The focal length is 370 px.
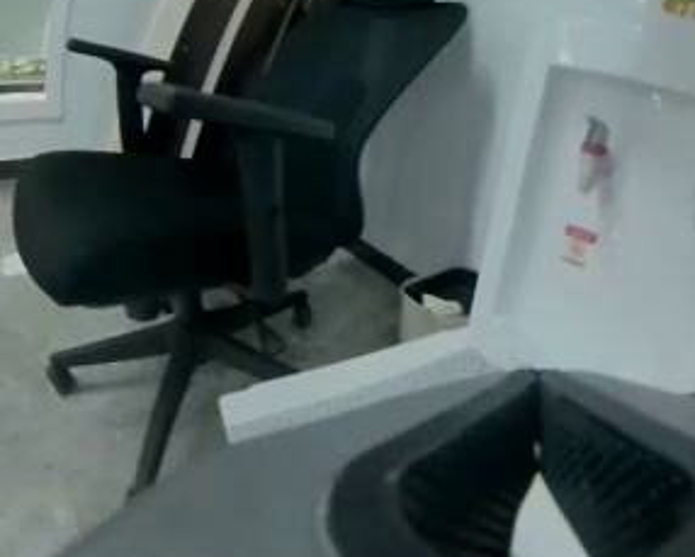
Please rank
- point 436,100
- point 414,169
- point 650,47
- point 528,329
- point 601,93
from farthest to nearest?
point 414,169 → point 436,100 → point 528,329 → point 601,93 → point 650,47

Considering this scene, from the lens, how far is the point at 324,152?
0.73m

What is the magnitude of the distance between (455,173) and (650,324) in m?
0.74

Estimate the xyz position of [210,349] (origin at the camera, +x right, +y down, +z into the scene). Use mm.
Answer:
(-277, 142, 803)

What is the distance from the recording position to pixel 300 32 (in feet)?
3.00

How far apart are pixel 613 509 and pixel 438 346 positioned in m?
0.37

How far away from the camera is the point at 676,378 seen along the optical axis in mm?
261

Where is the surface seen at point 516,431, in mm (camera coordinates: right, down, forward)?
(42, 45, 94)

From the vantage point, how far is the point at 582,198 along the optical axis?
0.30 m

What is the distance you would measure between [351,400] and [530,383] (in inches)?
12.00

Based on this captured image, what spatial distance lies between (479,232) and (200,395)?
75.2 centimetres

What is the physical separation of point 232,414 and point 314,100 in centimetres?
66.7

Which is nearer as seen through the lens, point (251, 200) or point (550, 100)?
point (550, 100)

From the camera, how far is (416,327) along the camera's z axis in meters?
0.86

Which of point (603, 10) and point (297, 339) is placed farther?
point (297, 339)

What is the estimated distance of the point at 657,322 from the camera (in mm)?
270

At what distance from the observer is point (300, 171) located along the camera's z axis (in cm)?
76.7

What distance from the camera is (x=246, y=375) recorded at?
0.89m

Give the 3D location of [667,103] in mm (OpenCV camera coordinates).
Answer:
(241, -134, 187)

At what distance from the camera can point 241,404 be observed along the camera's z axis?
0.36 m

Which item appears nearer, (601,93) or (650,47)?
(650,47)

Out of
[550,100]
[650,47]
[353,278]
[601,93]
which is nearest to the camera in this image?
[650,47]

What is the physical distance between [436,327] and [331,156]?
42.1cm
